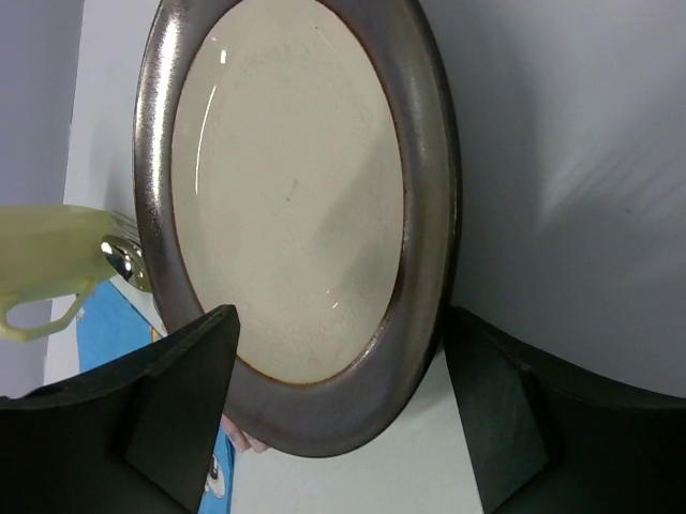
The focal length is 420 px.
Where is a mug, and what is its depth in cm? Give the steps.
Position in the image: (50, 256)
Endpoints: (58, 206), (58, 331)
Size in the image = 331 - 206 = 125 px
Real size: about 10.0 cm
Distance from the camera = focal length * real size / size in the image = 420 * 10.0 / 125 = 33.6 cm
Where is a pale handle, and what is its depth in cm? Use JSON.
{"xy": [17, 334], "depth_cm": 29.9}
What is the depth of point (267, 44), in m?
0.193
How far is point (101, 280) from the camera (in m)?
0.366
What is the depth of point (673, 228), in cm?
10.4
